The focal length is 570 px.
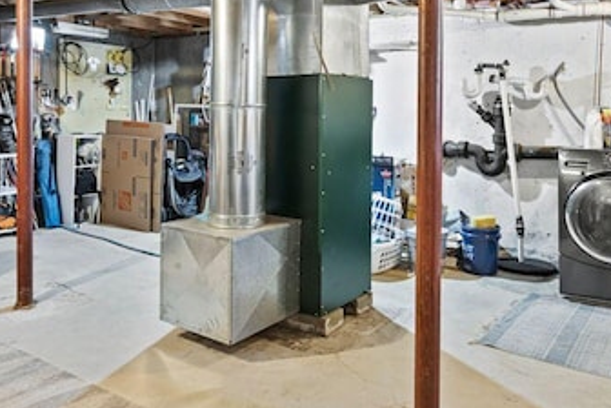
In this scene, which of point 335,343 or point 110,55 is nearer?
point 335,343

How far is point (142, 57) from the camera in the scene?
744 cm

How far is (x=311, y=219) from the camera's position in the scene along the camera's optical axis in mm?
3238

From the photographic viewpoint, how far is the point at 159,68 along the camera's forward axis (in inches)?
293

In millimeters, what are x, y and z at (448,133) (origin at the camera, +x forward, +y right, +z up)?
(5286, 1334, 664)

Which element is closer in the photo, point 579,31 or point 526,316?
point 526,316

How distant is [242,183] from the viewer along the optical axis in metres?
3.04

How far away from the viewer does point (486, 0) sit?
4.82 m

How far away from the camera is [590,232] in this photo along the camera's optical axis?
12.6 ft

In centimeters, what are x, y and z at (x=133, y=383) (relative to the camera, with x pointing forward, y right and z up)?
(272, -78, -80)

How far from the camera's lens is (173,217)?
20.3 feet

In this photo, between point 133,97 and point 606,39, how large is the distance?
18.4 feet

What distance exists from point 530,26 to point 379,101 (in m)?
1.56

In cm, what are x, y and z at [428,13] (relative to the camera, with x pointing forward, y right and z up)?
(201, 45, 69)

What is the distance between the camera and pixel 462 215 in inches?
203

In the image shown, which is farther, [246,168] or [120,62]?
[120,62]

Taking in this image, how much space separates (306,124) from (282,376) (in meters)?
1.31

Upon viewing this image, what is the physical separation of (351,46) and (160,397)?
2.20 m

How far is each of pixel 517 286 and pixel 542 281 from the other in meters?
0.29

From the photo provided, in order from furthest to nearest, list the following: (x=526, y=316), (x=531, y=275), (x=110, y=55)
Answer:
(x=110, y=55) > (x=531, y=275) > (x=526, y=316)

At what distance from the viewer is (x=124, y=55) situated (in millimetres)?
7179

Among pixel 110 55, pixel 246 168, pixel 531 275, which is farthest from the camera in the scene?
pixel 110 55

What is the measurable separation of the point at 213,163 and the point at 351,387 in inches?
51.3
